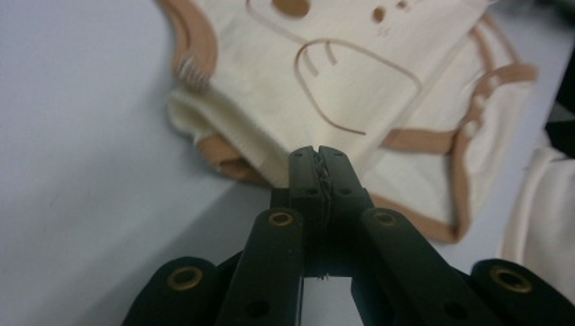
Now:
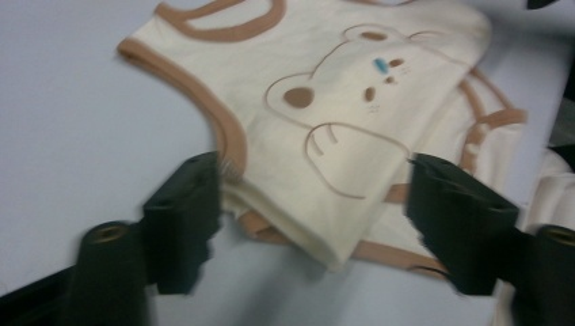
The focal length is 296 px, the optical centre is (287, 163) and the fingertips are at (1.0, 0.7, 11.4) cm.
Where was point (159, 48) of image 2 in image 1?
out of view
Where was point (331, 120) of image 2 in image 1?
[331, 36]
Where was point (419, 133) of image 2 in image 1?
[434, 69]
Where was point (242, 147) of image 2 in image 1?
[211, 50]
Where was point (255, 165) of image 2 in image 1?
[228, 75]
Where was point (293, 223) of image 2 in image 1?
[272, 154]
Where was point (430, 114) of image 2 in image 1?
[444, 52]
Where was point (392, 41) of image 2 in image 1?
out of view
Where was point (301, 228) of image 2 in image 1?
[282, 162]
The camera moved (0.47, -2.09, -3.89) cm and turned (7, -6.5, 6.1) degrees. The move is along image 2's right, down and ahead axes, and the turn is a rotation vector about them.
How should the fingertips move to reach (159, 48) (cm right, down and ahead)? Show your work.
Same point in image 1: out of view, so can't triangulate
Estimated depth ≈ 21.9 cm
Right of the camera ≈ -9.6 cm
Down from the camera ≈ -8.6 cm
From the fingertips = (right, down, depth) - fingertips = (-9.6, -8.6, 21.9) - (1.0, 0.7, 11.4) = (-10.6, -9.3, 10.5) cm
Would closing now pinch that exact spot? no
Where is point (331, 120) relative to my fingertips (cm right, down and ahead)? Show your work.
Same point in image 1: (331, 36)
Lens distortion: small
With the camera's turn undone = (331, 36) rotated by (-7, 6.5, -6.1) degrees = (352, 69)
Shift in y = 69 - 120 = -51 px
Pixels from centre = 69 - 163 = -94 px
Depth = (focal length · move down - pixels from centre · move ahead) / shift = (296 · (-2.09) - (-94) · (-3.89)) / (-51) = (-618.64 - 365.66) / (-51) = -984.3 / (-51) = 19.3 cm
Right of the camera = (x - centre x) · depth / focal length = (331 - 287) · 19.3 / 296 = 2.9 cm
Down from the camera = (y - centre y) · depth / focal length = (120 - 163) · 19.3 / 296 = -2.8 cm
From the fingertips = (right, down, depth) - fingertips = (2.9, -2.8, 19.3) - (1.0, 0.7, 11.4) = (1.9, -3.5, 7.9) cm
Would closing now pinch that exact spot? no
